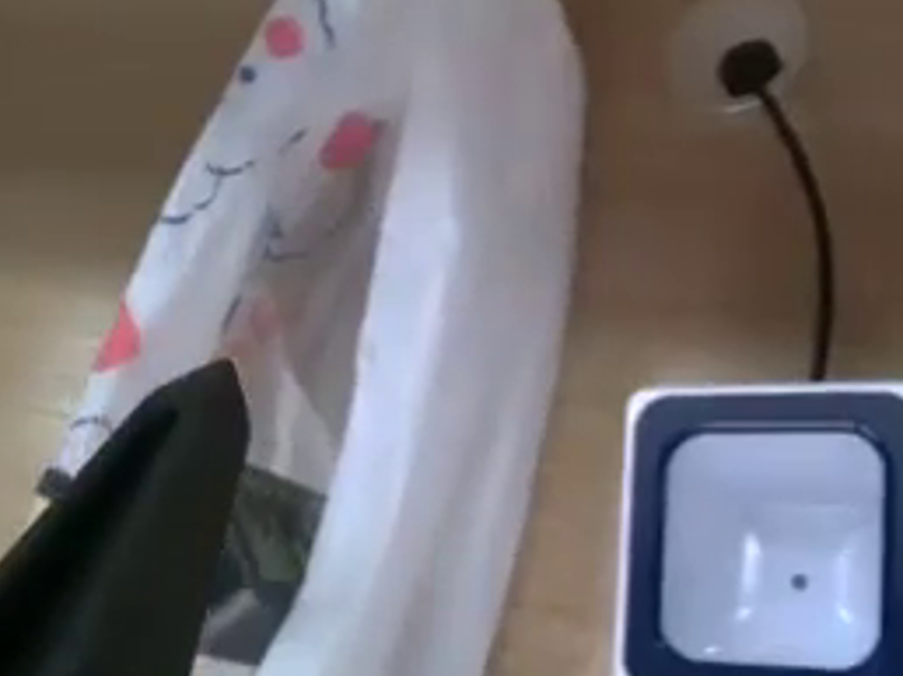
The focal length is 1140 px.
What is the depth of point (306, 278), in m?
0.473
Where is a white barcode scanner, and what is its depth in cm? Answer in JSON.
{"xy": [789, 579], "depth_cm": 32.4}
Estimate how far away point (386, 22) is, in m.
0.396
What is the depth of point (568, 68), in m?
0.459
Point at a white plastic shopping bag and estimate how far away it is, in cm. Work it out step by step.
Position in the image: (400, 316)
Edges: (100, 357), (537, 457)
Apparent span = √((537 - 100)² + (457 - 357)²) = 448 px
True span ≈ 16.0 cm
Depth = focal length × true span / apparent span = 1140 × 16.0 / 448 = 40.7 cm
